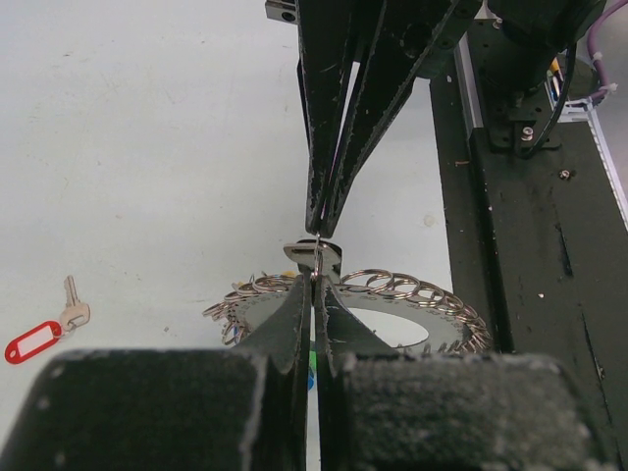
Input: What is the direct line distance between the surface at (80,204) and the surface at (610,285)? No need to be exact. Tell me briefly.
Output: Roughly 0.50 m in a straight line.
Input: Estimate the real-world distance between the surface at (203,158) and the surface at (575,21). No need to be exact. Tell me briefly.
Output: Straight line: 0.36 m.
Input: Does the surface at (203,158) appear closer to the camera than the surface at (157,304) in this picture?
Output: No
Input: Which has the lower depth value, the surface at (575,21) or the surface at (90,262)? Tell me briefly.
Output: The surface at (575,21) sits closer.
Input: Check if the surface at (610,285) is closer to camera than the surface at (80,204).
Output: Yes
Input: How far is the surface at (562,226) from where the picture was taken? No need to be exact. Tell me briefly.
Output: I'd say 0.35 m.
